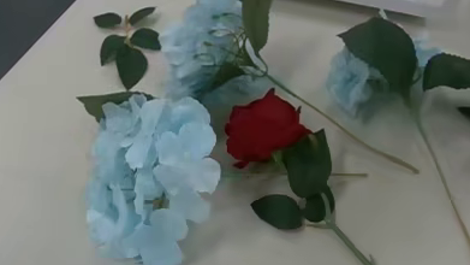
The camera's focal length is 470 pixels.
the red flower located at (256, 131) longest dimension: 8 cm
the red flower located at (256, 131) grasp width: 5 cm
